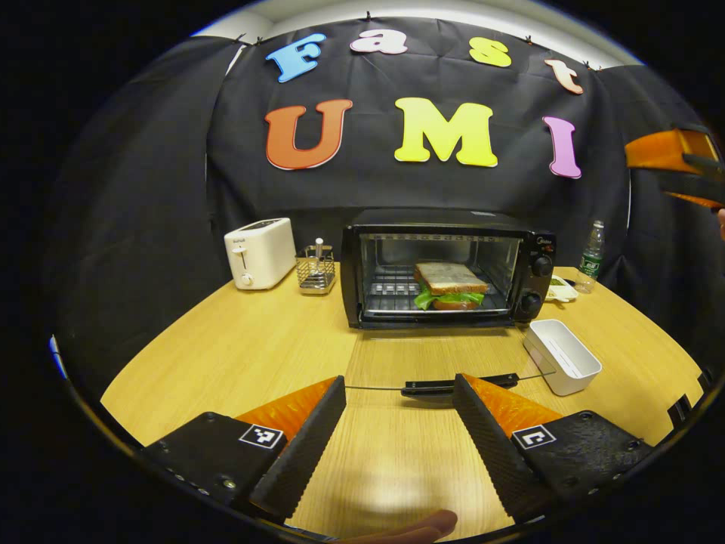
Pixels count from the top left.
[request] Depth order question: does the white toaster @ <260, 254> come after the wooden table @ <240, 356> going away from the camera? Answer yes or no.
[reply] Yes.
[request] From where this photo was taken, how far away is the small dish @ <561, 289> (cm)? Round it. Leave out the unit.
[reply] 43
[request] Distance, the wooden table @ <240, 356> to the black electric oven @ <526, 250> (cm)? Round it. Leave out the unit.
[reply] 48
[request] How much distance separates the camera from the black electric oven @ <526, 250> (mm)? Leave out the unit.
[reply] 296
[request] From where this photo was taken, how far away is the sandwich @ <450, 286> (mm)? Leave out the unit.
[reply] 369
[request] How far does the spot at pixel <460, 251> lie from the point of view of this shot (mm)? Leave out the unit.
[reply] 533
